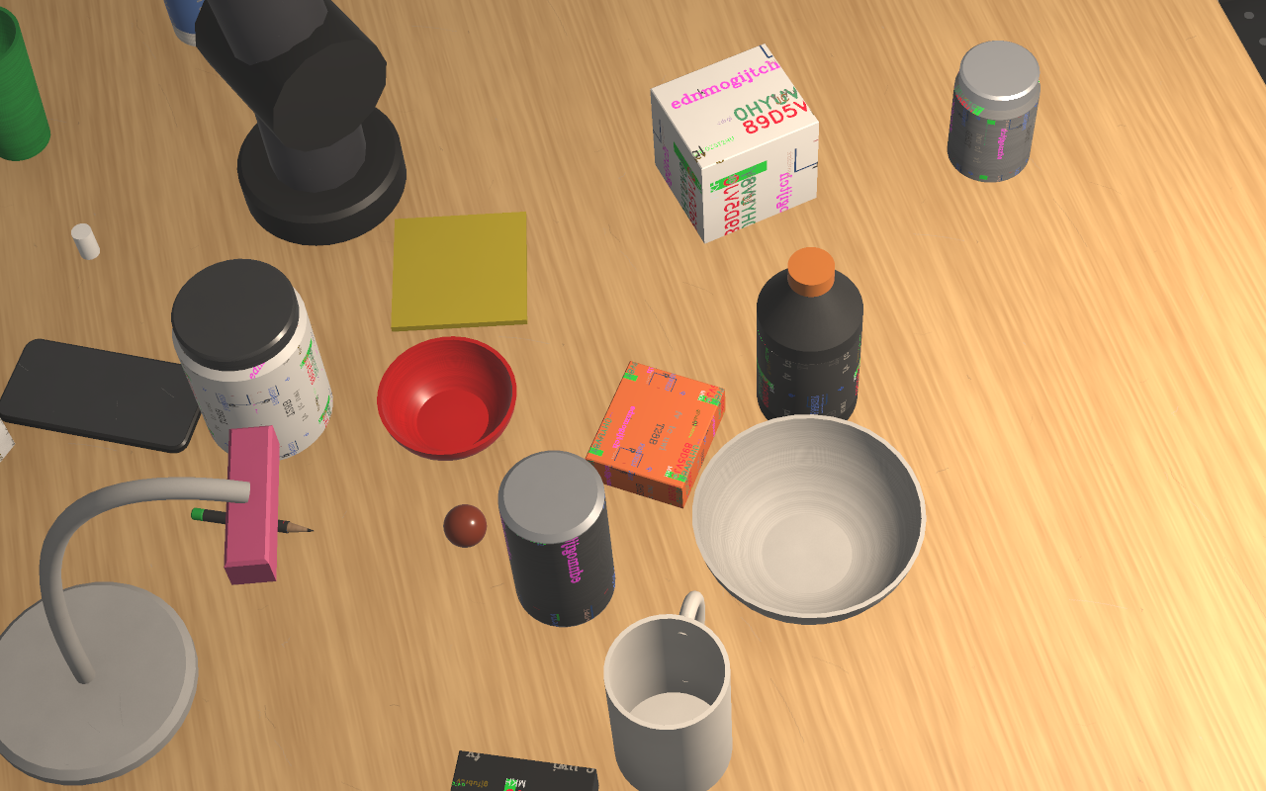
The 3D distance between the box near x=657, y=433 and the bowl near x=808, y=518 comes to 12 cm.
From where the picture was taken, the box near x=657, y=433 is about 144 cm away.
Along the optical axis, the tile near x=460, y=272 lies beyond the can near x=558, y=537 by 25 cm.
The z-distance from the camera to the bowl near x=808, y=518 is 142 cm.
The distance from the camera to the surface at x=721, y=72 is 153 cm.
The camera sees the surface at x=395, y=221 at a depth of 157 cm.
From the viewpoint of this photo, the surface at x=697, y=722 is 124 cm away.
